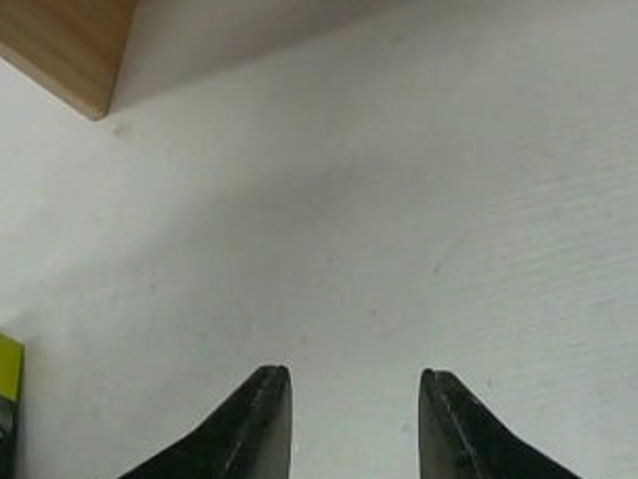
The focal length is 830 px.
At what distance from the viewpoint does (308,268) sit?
15.64 inches

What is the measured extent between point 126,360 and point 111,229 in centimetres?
9.4

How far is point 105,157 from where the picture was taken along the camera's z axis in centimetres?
53.7

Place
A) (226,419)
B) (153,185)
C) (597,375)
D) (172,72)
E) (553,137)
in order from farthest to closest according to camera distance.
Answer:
1. (172,72)
2. (153,185)
3. (553,137)
4. (597,375)
5. (226,419)

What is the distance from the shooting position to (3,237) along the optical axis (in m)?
0.566

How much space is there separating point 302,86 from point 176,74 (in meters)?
0.113

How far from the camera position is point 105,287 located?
479 millimetres

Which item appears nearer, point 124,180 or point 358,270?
point 358,270

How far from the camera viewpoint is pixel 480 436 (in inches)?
4.10

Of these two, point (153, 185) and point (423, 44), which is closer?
point (423, 44)

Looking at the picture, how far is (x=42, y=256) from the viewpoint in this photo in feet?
1.738

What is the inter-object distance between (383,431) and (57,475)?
0.197m

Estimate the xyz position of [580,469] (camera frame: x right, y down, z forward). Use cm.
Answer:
(9.2, 8.1, 28.2)

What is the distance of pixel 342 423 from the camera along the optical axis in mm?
347

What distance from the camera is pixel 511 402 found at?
308 mm

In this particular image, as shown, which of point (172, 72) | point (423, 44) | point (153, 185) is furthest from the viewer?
point (172, 72)

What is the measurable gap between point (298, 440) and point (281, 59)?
0.226 meters

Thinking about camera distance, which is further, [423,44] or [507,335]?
[423,44]

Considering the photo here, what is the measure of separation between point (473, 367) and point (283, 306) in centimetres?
10.8

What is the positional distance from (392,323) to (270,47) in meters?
0.209

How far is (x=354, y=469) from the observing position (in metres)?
0.334

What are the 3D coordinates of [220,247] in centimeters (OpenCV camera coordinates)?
(-5.1, 0.5, 43.9)

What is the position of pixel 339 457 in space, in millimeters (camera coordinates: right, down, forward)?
(9, 91, 341)
